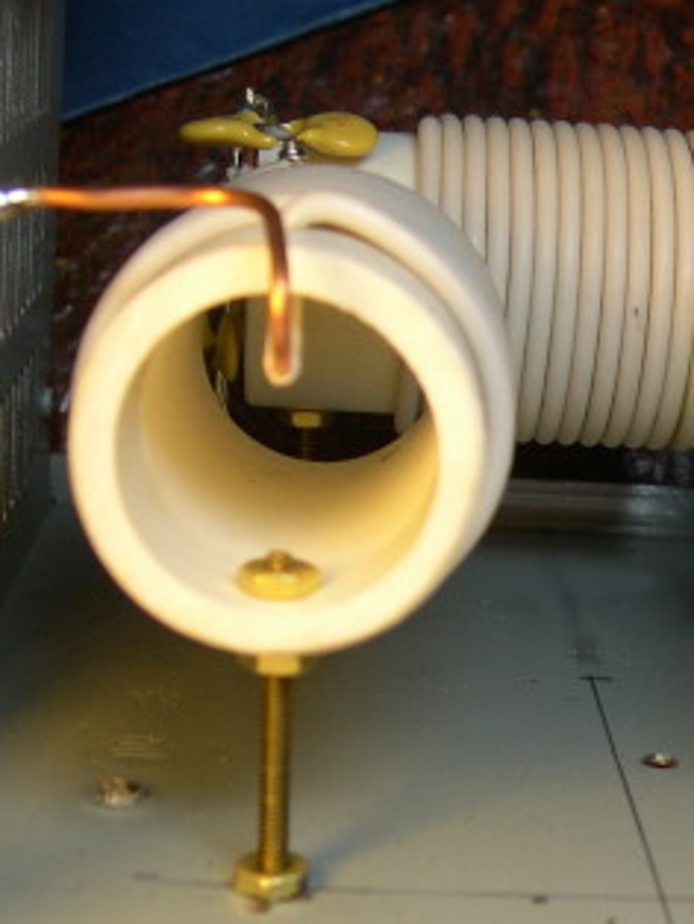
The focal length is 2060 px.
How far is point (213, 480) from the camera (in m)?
0.178
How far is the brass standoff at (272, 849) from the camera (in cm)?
18.2
